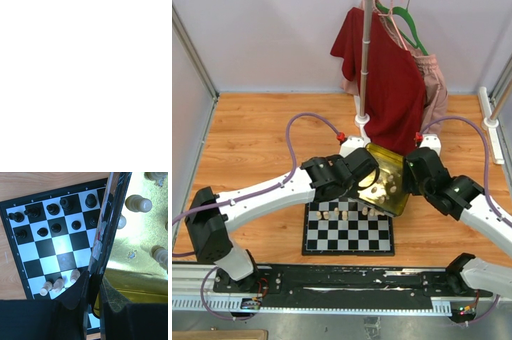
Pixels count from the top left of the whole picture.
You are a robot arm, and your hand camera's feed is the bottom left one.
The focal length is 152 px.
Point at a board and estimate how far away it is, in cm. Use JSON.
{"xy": [63, 244], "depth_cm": 27.0}
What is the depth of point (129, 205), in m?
0.143
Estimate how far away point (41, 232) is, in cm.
25.9
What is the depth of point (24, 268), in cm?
27.8
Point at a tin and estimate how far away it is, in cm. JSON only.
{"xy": [153, 252], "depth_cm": 16.4}
